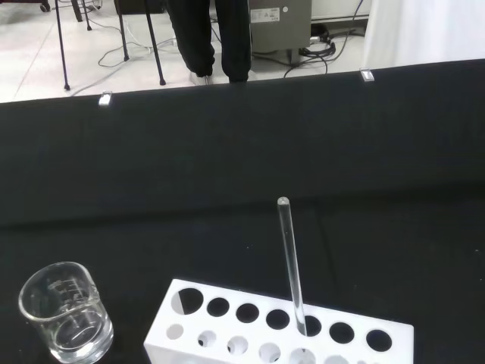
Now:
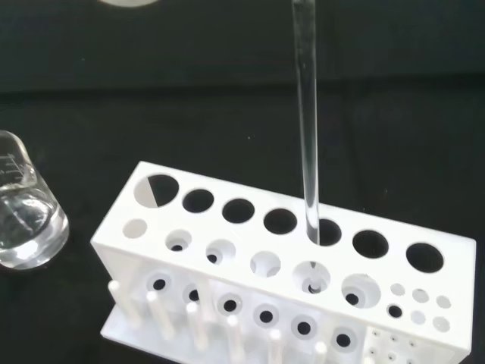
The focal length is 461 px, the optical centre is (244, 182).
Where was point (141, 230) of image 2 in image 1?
[179, 333]
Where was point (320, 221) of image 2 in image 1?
[306, 317]
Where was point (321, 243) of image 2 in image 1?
[308, 334]
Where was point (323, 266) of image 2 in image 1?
[310, 351]
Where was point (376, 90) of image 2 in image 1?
[342, 204]
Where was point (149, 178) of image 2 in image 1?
[180, 291]
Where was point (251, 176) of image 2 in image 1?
[252, 279]
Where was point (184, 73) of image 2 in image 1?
[193, 196]
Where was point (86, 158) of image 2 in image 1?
[121, 272]
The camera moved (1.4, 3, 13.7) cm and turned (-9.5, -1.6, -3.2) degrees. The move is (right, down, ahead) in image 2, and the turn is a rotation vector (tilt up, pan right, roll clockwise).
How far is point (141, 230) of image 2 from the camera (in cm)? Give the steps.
In image 1: (179, 333)
Lens distortion: small
With the camera's turn undone = (179, 333) rotated by (9.5, 1.6, 3.2) degrees = (188, 248)
Disparity in x = 188 - 141 = 47 px
Pixels from centre = 188 - 244 = -56 px
Depth = (focal length × move right - pixels from centre × move ahead) / disparity = (461 × 1.4 - (-56) × 13.7) / 47 = (645.4 - (-767.2)) / 47 = 1412.6 / 47 = 30.1 cm
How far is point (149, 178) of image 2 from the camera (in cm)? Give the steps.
In image 1: (180, 291)
Lens distortion: small
With the camera's turn undone = (180, 291) rotated by (9.5, 1.6, 3.2) degrees = (191, 209)
Disparity in x = 191 - 149 = 42 px
Pixels from centre = 191 - 244 = -53 px
Depth = (focal length × move right - pixels from centre × move ahead) / disparity = (461 × 1.4 - (-53) × 13.7) / 42 = (645.4 - (-726.1)) / 42 = 1371.5 / 42 = 32.7 cm
